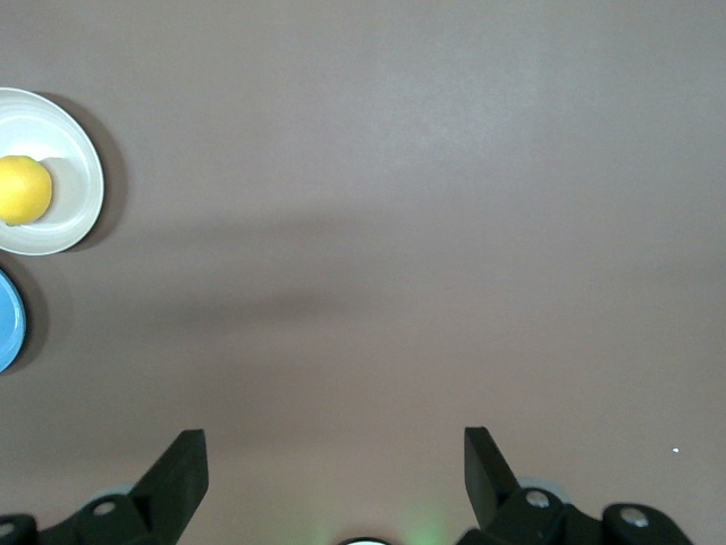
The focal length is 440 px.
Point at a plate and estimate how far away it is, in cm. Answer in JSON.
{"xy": [39, 130], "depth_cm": 53.1}
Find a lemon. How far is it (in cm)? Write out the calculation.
Pixel: (26, 184)
Edges: (26, 157), (26, 223)
Span in pixels = 223 - 157 = 66 px
Actual span ≈ 7.7 cm
Depth = focal length · actual span / span in pixels = 440 · 7.7 / 66 = 51.3 cm
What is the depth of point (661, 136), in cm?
53.7
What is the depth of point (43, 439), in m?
0.64
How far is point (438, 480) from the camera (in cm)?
65.3
